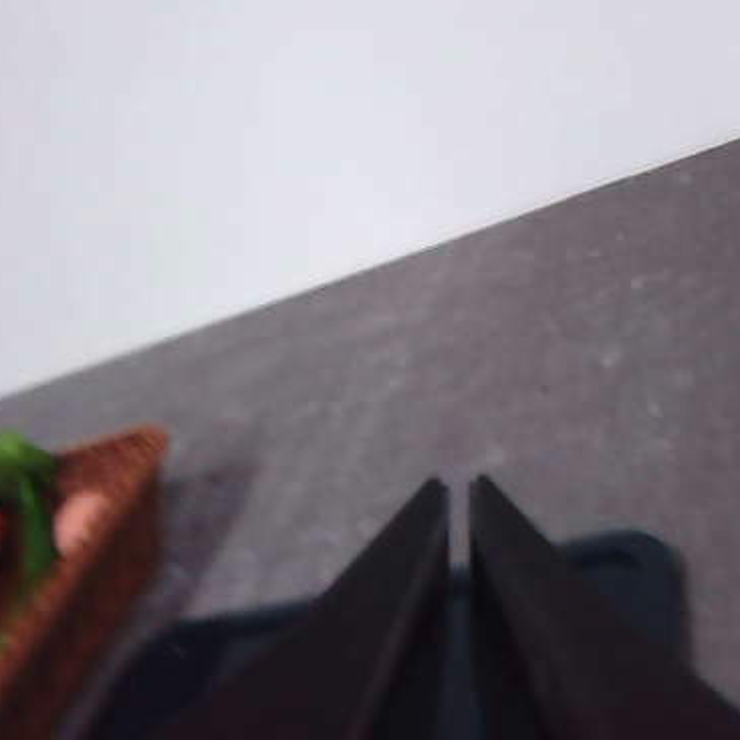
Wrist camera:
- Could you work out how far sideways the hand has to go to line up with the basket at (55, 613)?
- left 18.0 cm
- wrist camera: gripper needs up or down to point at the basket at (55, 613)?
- down
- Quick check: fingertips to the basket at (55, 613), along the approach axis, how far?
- 22.7 cm
